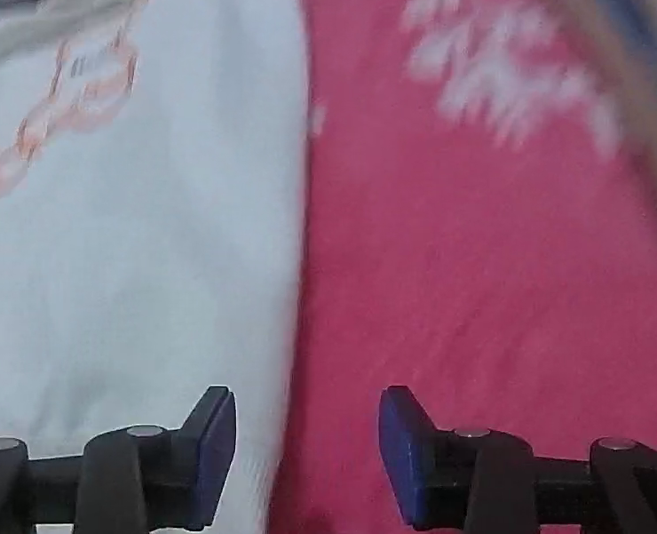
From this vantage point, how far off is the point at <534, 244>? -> 23.1 centimetres.
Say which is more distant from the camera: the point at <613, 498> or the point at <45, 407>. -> The point at <45, 407>.
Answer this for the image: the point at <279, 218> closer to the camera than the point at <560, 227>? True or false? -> False.
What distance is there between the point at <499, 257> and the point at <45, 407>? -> 19.5 centimetres.
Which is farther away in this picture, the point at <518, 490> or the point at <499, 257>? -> The point at <499, 257>.
